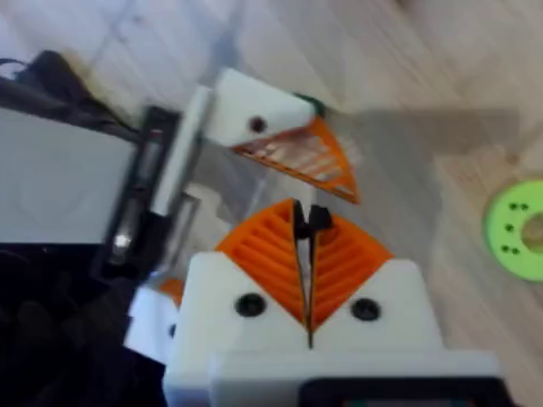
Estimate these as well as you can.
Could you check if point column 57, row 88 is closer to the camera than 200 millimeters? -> no
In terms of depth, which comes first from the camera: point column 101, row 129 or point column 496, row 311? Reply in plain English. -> When point column 101, row 129 and point column 496, row 311 are compared by distance to the camera, the closer is point column 101, row 129.
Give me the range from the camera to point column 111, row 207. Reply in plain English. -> Point column 111, row 207 has a depth from the camera of 222 millimeters.
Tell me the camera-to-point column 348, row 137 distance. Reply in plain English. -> From the lens, point column 348, row 137 is about 381 millimeters away.
